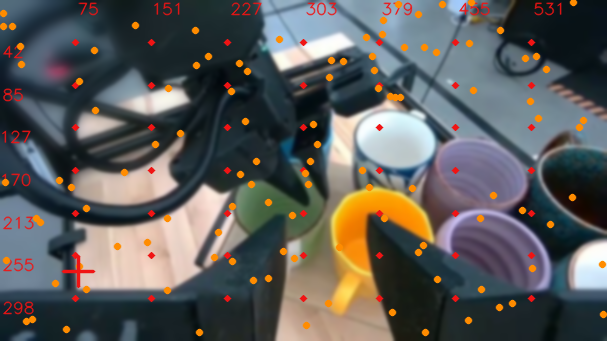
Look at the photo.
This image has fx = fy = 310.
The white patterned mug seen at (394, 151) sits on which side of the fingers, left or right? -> right
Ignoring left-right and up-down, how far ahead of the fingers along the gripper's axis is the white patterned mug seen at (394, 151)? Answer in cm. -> 20.6 cm
